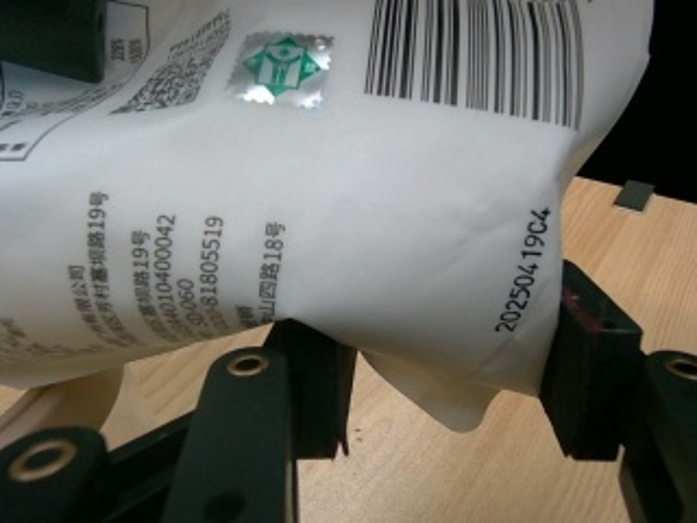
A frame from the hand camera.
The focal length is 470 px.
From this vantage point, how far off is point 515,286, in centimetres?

6.9

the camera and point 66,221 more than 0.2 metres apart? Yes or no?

no

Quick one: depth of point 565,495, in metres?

0.166

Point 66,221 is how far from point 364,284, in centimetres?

4.6

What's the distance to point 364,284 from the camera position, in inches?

2.7

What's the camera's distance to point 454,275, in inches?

2.7

